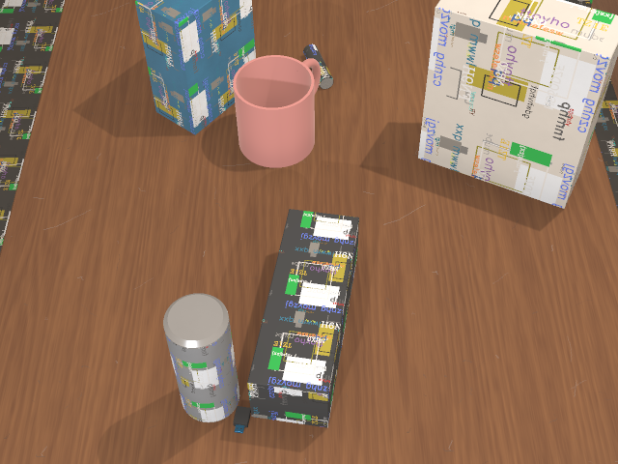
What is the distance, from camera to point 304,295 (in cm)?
84.2

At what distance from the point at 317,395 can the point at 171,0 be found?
17.63 inches

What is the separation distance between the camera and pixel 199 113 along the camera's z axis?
1.047 meters

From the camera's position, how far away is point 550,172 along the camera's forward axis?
37.62 inches

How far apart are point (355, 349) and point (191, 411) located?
6.59 inches

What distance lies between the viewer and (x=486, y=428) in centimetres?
82.4

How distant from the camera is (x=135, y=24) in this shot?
3.908 ft

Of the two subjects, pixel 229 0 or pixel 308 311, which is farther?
pixel 229 0

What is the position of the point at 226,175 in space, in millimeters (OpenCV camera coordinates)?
(-92, -63, 1022)

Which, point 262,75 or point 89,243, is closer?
point 89,243

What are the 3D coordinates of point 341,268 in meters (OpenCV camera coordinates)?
(0.030, 0.034, 0.861)

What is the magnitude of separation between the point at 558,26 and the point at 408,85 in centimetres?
28.2

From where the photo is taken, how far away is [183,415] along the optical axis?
2.744 feet

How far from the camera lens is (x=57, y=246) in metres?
0.961

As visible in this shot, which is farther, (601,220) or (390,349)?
(601,220)

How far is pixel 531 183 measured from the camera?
0.979 m

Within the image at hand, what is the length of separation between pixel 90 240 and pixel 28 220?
75mm
